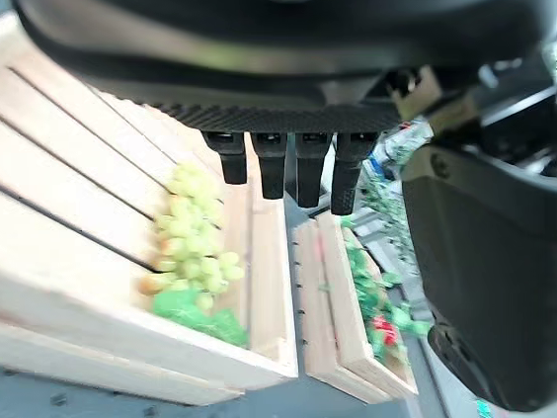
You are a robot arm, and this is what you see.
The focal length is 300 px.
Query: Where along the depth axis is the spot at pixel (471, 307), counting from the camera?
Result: 0.070 m.
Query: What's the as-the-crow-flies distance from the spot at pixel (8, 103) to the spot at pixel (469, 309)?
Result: 0.423 m.
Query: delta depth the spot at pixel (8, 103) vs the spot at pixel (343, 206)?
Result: 0.158 m.
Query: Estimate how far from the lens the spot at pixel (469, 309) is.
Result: 0.071 m.
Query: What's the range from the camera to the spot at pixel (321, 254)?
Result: 0.701 m.
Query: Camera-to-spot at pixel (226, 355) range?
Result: 0.243 m.
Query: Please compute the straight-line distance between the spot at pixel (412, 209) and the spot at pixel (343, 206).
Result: 0.080 m.
